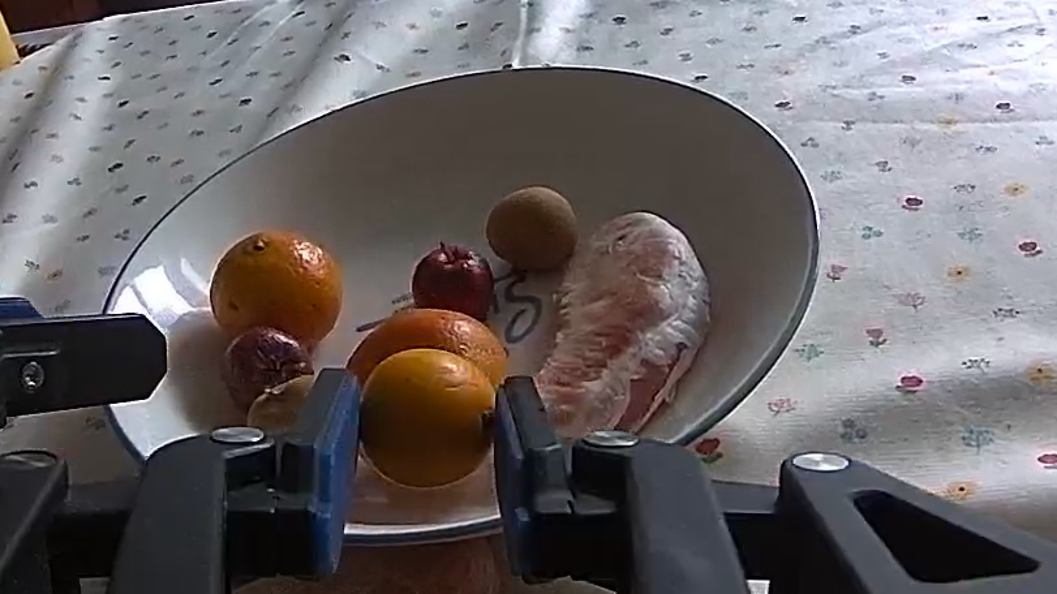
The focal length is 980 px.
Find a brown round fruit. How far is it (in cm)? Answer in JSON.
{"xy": [532, 227], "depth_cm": 30.0}
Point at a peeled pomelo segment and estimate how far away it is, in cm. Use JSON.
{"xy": [634, 298], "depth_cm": 25.2}
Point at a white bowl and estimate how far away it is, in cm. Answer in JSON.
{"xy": [394, 175], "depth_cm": 35.0}
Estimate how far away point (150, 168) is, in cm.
44.8
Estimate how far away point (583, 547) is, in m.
0.093
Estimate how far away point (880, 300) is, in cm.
26.5
